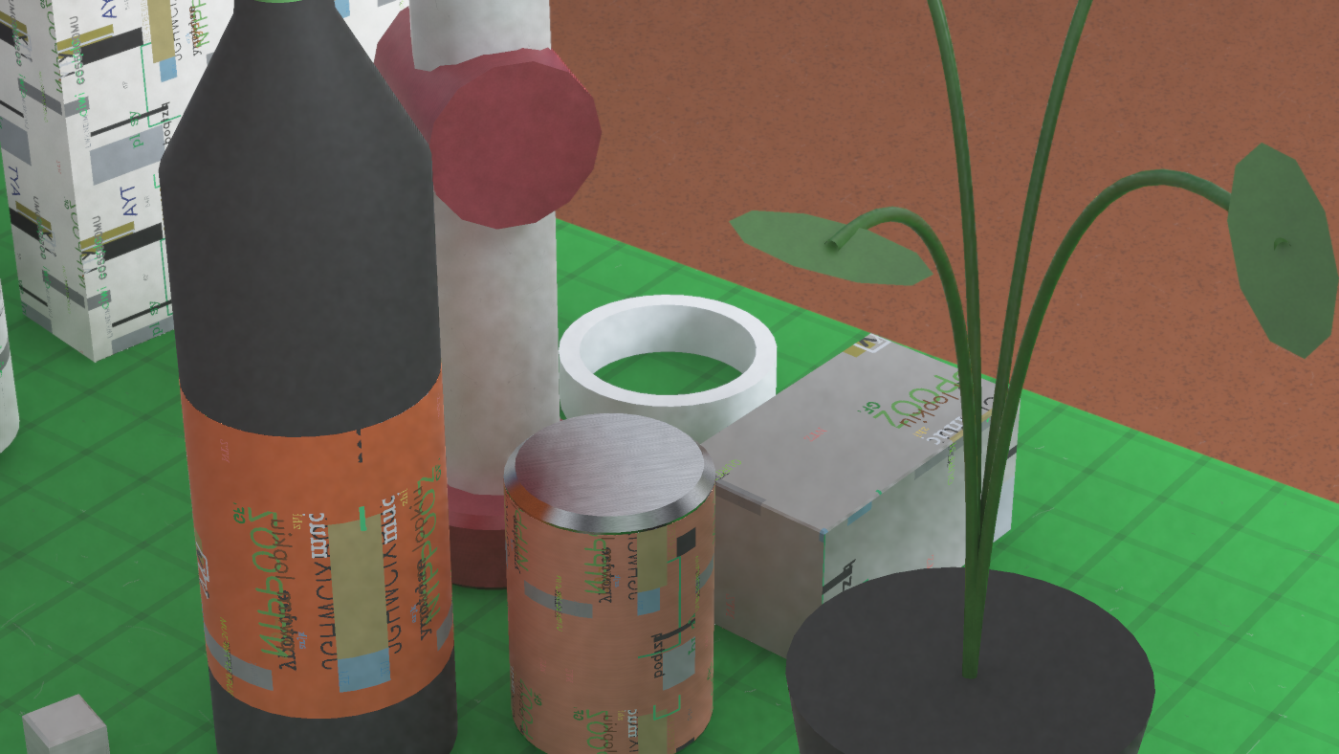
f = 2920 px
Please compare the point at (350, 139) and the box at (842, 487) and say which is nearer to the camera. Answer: the point at (350, 139)
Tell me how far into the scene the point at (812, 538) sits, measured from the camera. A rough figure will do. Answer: 1064 mm
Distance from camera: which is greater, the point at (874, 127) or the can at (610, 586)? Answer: the point at (874, 127)
